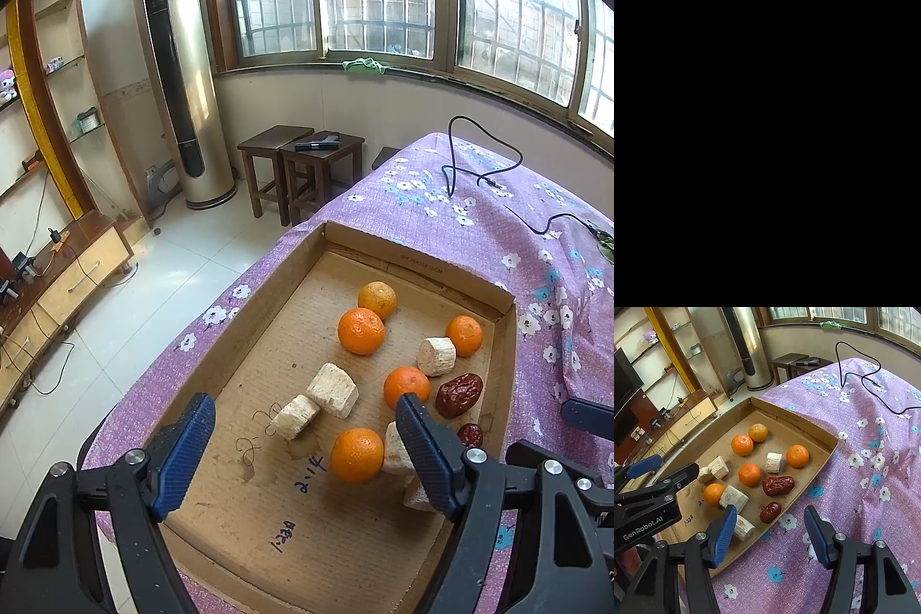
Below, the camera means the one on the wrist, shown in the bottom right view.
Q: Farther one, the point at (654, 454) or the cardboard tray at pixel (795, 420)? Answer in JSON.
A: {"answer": "point at (654, 454)"}
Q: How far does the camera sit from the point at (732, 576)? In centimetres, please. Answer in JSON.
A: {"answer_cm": 15.3}
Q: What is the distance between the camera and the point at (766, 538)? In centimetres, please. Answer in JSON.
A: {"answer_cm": 17.7}
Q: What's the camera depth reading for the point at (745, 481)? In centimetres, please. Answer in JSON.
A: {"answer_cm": 20.4}
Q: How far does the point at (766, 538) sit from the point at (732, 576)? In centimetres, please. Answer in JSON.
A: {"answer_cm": 7.9}
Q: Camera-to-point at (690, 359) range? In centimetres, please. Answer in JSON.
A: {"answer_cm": 125.9}
